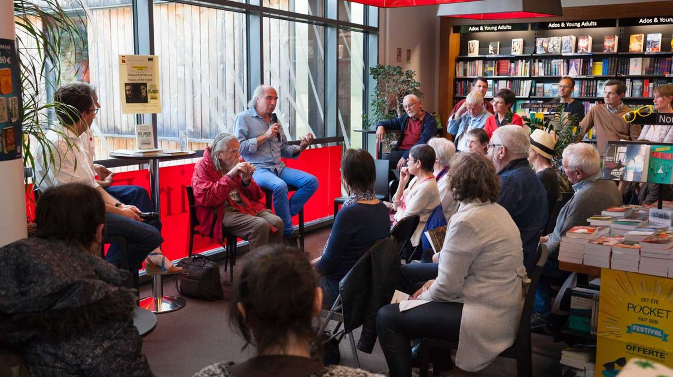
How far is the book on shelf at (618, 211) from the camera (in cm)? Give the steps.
Endpoints: (601, 211), (632, 211)
Actual span ~ 18.2 cm
Apparent span = 632 - 601 = 31 px
Focal length ~ 620 px
Distance from the camera = focal length * actual span / apparent span = 620 * 18.2 / 31 = 364.0 cm
